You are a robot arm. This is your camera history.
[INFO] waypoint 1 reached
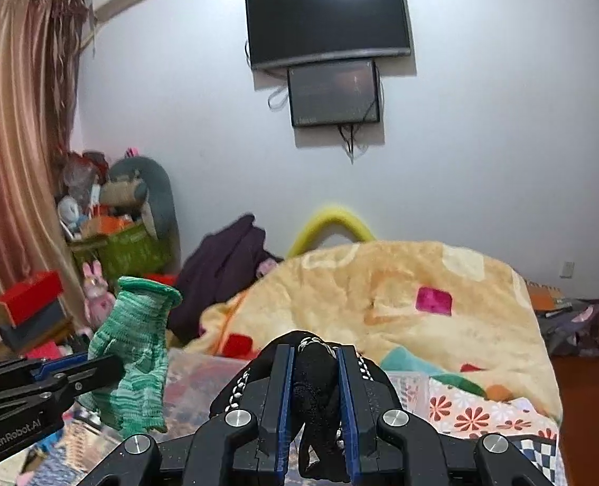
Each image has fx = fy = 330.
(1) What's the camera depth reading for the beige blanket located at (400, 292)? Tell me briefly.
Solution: Close to 0.70 m.
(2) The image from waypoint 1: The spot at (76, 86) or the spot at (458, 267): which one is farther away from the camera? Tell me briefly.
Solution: The spot at (76, 86) is further away.
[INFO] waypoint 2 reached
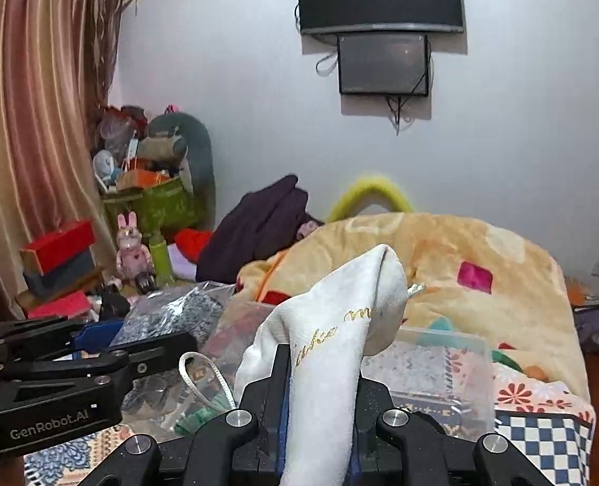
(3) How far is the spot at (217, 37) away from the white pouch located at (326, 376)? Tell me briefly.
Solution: About 1.88 m apart.
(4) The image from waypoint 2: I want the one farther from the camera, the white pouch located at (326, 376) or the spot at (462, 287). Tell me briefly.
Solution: The spot at (462, 287) is the more distant one.
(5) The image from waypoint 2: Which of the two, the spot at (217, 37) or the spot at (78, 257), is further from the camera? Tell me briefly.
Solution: I'd go with the spot at (217, 37).
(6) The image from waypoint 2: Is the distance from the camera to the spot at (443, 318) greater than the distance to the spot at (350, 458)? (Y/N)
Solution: Y.
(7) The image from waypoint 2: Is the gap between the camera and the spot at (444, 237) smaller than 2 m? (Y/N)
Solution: Y.
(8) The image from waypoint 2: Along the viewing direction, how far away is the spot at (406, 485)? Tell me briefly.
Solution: It's roughly 0.05 m from the lens.
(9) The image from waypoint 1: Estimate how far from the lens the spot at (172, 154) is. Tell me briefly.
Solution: The spot at (172, 154) sits about 1.69 m away.
